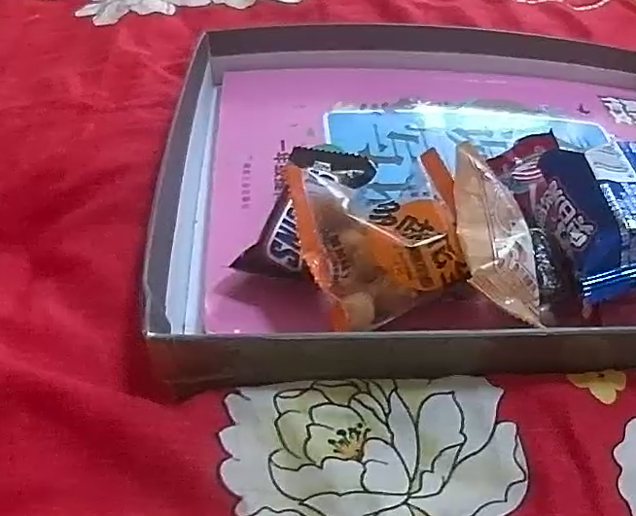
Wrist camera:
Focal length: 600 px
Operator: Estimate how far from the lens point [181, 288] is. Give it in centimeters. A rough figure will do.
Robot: Somewhere near 23 cm.
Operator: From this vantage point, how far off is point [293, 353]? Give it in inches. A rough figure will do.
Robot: Looks like 8 in.
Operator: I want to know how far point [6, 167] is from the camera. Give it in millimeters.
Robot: It's about 289 mm away.
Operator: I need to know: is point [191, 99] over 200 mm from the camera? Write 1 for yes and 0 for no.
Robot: 1
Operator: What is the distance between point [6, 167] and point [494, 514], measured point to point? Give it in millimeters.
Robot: My estimate is 285 mm.
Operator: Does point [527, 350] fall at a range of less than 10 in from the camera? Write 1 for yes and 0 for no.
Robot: 1
